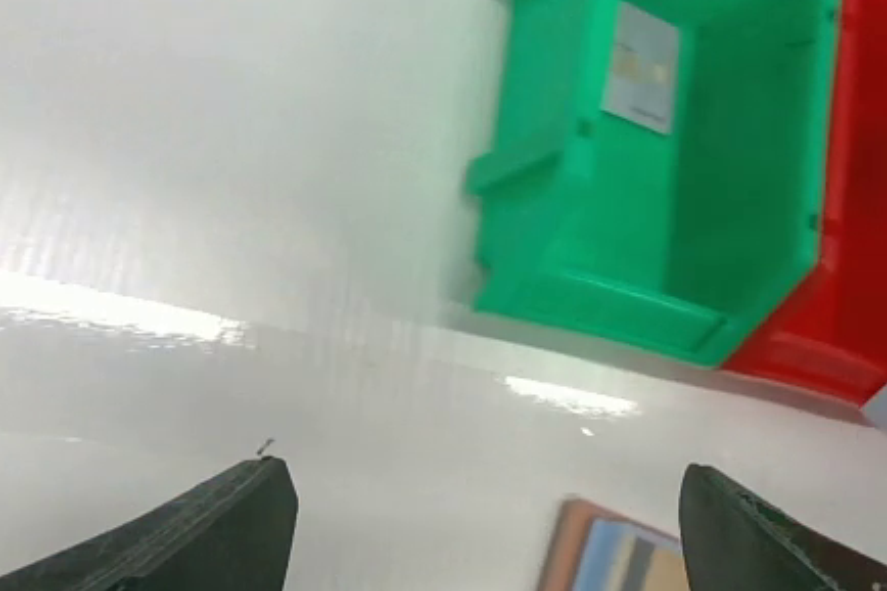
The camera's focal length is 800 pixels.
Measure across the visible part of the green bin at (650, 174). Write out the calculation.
True size ≈ 13.2 cm
Edges: (499, 105), (827, 135)
Size in the image = √((827 - 499)² + (135 - 105)²) = 329 px
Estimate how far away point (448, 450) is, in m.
0.319
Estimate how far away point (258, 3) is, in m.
0.293
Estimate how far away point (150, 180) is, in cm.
27.2
